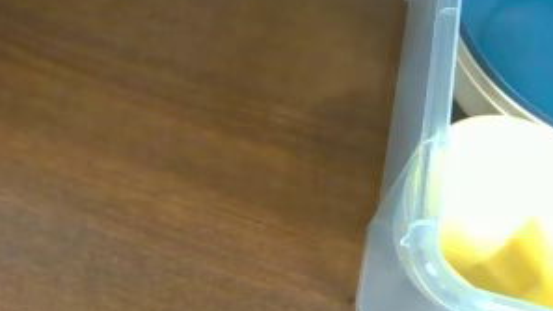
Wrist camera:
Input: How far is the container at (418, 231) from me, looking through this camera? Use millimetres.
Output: 267
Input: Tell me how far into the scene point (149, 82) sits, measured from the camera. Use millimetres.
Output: 425
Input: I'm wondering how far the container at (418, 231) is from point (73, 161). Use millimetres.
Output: 228
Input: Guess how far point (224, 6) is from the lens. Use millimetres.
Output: 472
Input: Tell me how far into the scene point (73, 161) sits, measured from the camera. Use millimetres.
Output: 384
